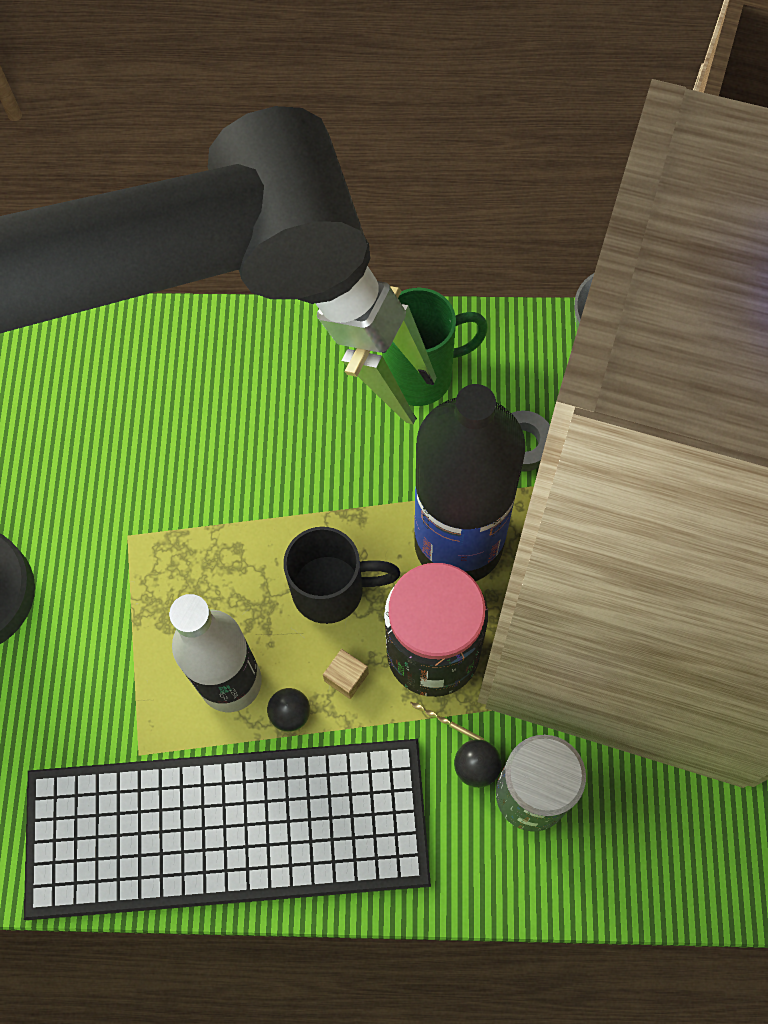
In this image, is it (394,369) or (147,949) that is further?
(147,949)

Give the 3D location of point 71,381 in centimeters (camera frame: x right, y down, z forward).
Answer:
(-32.6, -13.6, 126.0)

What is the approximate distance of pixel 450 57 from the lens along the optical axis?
8.136 ft

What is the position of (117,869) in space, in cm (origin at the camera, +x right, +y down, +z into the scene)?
(-23.6, 31.7, 107.1)

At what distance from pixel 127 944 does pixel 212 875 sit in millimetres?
920

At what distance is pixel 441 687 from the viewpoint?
1094mm

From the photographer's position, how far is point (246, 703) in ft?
3.689

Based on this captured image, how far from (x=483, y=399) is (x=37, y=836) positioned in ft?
1.852

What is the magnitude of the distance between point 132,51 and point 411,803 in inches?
76.47

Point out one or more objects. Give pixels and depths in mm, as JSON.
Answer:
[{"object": "mug", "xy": [432, 332], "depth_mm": 1230}, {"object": "block", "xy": [345, 673], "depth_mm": 1114}]

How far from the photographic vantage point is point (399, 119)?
242.7 centimetres

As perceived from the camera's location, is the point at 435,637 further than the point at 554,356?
No

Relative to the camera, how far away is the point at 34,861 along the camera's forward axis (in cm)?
107.1

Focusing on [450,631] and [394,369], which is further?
[394,369]

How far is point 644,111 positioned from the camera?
59.2cm

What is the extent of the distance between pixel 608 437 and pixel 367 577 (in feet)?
2.057

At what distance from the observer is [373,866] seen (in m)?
1.065

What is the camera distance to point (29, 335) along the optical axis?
1.280 metres
